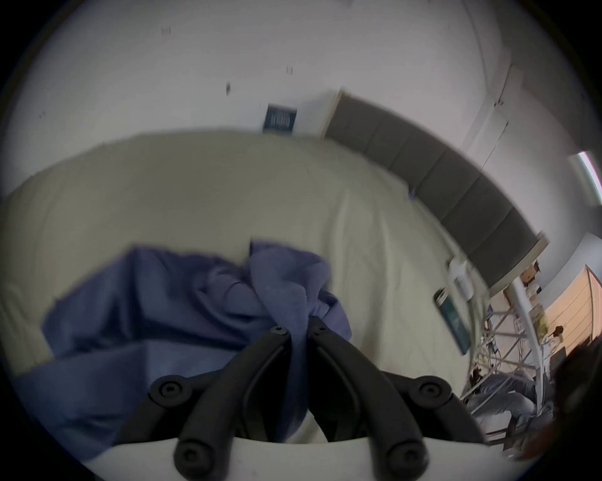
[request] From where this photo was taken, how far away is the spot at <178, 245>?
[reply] 20.3 cm.
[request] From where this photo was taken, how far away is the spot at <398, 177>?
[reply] 63.0 cm.
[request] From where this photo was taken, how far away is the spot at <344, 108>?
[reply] 74.8 cm.
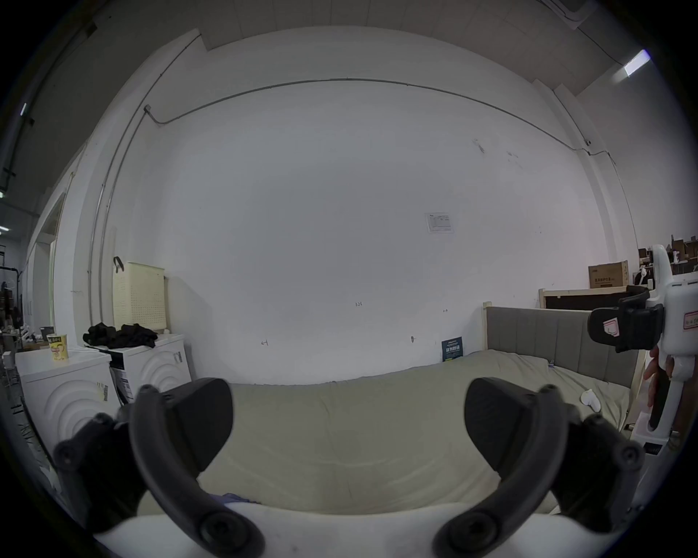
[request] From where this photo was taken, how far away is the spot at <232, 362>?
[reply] 121.5 cm.
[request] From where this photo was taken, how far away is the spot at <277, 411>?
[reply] 81.4 cm.
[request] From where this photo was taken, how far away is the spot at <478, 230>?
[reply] 142.7 cm.
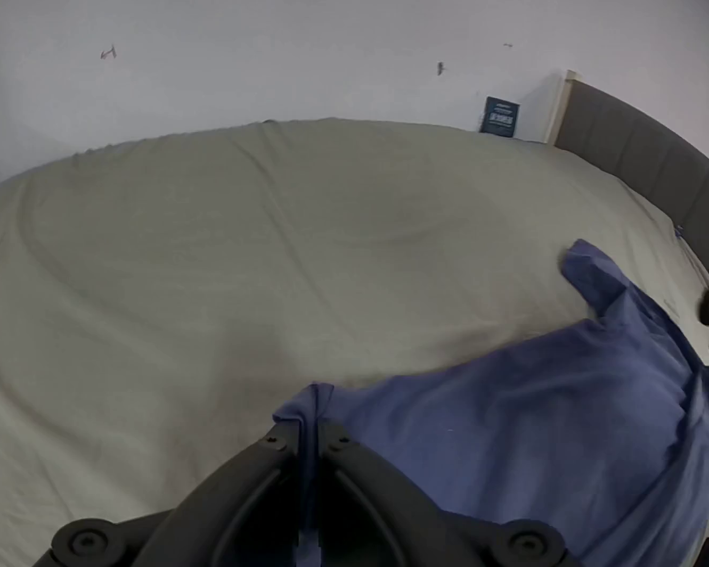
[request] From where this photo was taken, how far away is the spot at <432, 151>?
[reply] 63.1 cm.
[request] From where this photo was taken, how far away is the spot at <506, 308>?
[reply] 30.6 cm.
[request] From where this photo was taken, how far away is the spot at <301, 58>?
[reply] 67.9 cm.
